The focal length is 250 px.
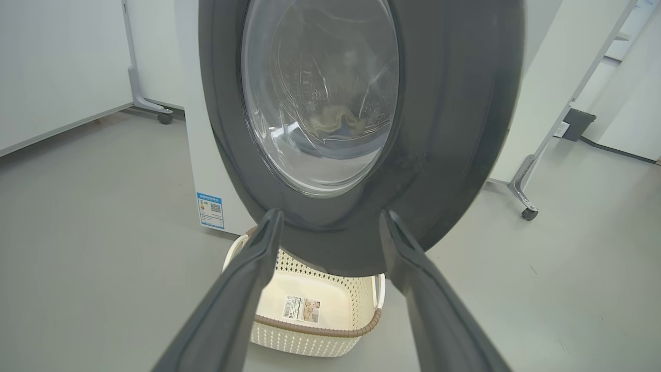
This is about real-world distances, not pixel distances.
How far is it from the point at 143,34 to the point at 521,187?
1.898 m

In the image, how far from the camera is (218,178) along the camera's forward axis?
1.907ft

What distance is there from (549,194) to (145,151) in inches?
78.00

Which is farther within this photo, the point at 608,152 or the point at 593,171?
the point at 608,152

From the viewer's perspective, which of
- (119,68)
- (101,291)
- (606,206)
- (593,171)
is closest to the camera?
(101,291)

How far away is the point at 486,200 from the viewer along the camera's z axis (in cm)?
115.9

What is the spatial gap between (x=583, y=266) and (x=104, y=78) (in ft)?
6.566

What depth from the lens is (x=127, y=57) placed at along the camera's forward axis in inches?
42.78

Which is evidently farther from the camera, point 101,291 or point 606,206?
point 606,206

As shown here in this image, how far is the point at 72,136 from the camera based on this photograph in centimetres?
98.6

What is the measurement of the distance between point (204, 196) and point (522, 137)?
4.132 ft

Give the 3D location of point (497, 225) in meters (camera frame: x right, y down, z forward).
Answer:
(0.673, 0.178, 0.998)

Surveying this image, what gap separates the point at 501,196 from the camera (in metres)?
1.218

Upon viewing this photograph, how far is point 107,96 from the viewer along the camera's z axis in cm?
103.9

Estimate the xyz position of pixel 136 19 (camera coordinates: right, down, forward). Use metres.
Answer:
(-0.835, -0.700, 1.044)

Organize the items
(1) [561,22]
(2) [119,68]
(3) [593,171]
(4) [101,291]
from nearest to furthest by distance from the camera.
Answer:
(4) [101,291] → (1) [561,22] → (2) [119,68] → (3) [593,171]

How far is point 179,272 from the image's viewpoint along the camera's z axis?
58.8cm

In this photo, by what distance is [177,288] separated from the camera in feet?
1.814

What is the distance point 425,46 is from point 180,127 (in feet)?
4.350

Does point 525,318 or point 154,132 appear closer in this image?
point 525,318

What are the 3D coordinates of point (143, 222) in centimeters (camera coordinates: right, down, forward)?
(-51.6, 11.5, 69.2)

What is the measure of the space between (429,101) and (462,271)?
2.440 feet

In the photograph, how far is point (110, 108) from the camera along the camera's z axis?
1.071 metres
